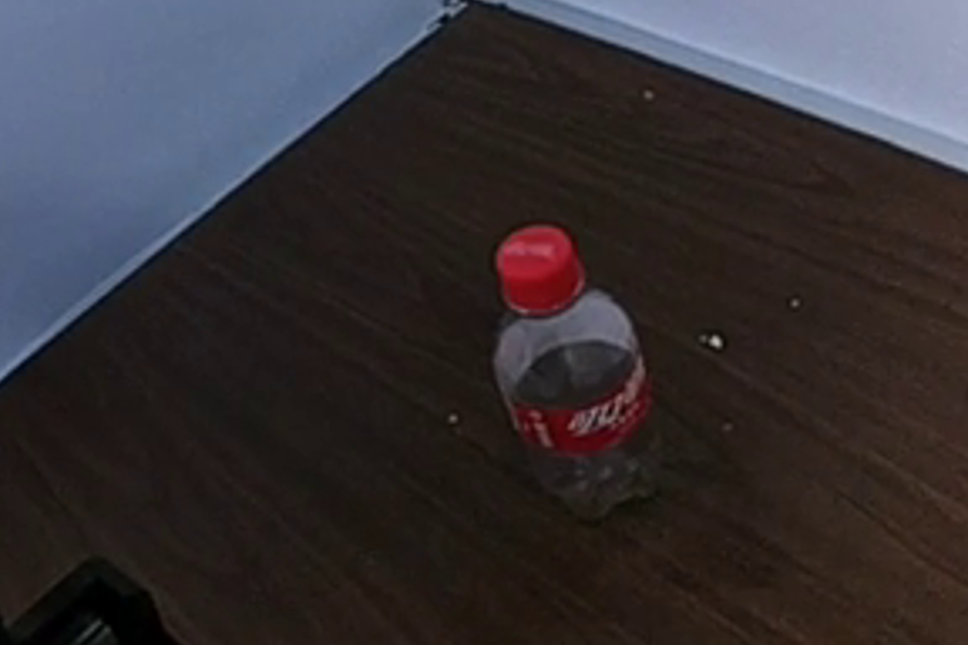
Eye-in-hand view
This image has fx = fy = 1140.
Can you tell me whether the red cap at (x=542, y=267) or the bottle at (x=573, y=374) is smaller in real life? the red cap
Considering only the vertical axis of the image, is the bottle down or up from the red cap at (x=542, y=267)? down
